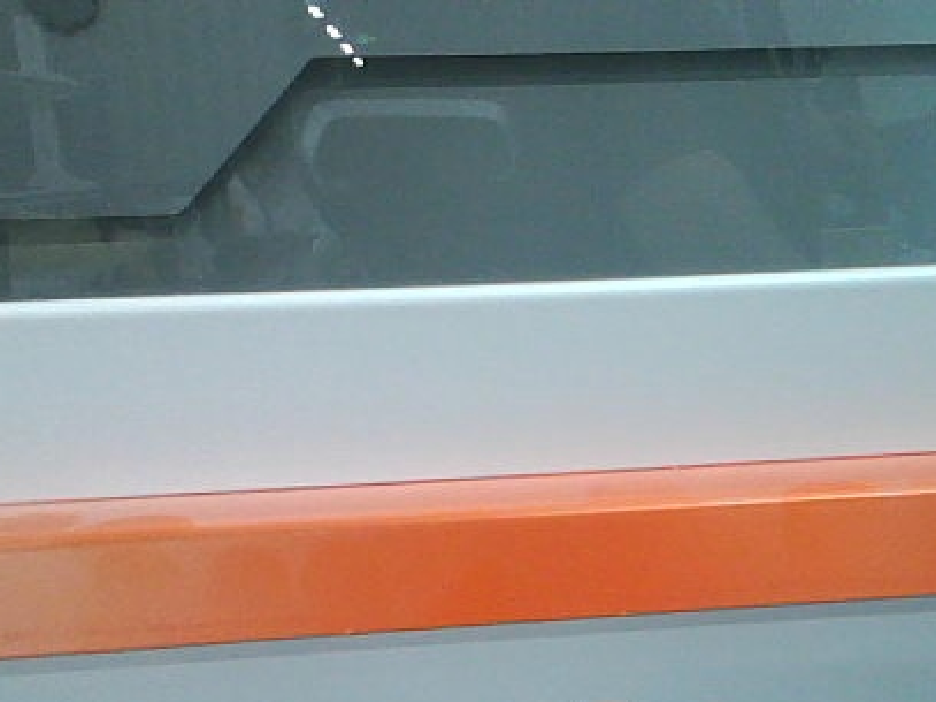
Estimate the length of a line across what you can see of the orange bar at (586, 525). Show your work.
True span ≈ 2.8 cm
Edge pixels: (584, 475), (592, 615)
Span in the image = √((592 - 584)² + (615 - 475)²) = 140 px
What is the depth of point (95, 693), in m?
0.23
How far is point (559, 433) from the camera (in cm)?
22.0
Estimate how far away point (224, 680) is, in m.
0.23
